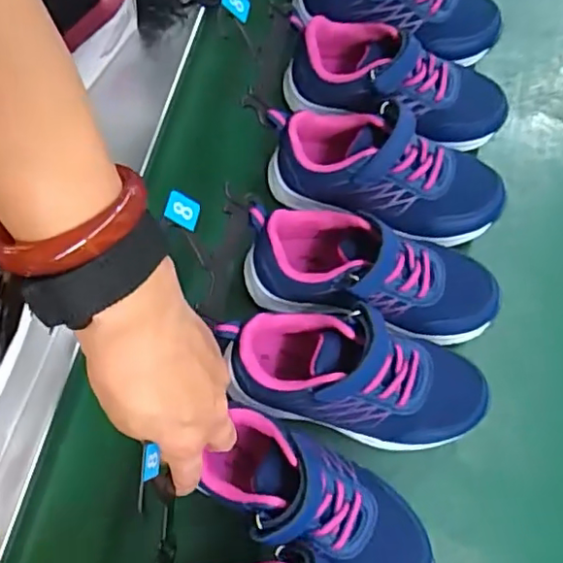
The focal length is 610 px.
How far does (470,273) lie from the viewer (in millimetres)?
438

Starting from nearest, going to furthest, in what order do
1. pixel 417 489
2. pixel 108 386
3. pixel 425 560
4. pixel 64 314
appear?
pixel 64 314 < pixel 108 386 < pixel 425 560 < pixel 417 489

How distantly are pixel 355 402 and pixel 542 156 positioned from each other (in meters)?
0.28

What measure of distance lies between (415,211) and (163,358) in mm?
249

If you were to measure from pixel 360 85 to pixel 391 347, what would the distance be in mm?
204

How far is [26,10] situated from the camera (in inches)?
8.05

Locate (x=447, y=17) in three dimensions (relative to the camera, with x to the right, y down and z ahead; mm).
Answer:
(132, -211, 518)

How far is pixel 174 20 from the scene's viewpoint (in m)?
0.52

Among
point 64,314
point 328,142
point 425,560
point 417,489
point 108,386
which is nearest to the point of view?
point 64,314

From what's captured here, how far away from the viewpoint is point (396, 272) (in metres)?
0.40

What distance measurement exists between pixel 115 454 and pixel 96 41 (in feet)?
0.99

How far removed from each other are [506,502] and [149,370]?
0.29 m

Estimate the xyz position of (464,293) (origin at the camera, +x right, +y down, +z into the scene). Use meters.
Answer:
(0.121, 0.009, 0.425)

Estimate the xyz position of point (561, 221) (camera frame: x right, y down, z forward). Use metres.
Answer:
(0.223, -0.047, 0.521)

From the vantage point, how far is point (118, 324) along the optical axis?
25.5 cm

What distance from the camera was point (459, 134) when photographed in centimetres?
49.3

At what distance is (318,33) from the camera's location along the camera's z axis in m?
0.49

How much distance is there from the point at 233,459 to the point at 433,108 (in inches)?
11.88

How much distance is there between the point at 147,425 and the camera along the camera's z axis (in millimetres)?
283

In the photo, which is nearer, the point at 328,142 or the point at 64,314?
the point at 64,314

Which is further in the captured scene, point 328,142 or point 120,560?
point 328,142

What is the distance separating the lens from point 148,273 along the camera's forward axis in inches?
10.05

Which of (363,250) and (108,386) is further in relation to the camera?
(363,250)
